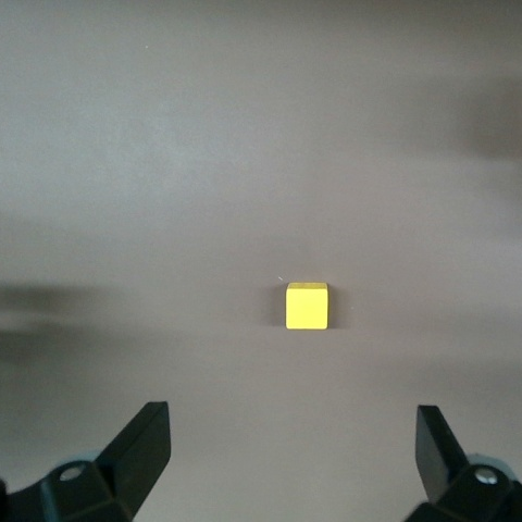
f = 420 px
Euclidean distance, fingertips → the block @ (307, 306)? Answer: 34 centimeters.
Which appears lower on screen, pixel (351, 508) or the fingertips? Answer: Pixel (351, 508).
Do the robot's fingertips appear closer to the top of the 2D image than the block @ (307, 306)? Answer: No.
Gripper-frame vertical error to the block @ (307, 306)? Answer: Down: 3 centimeters.
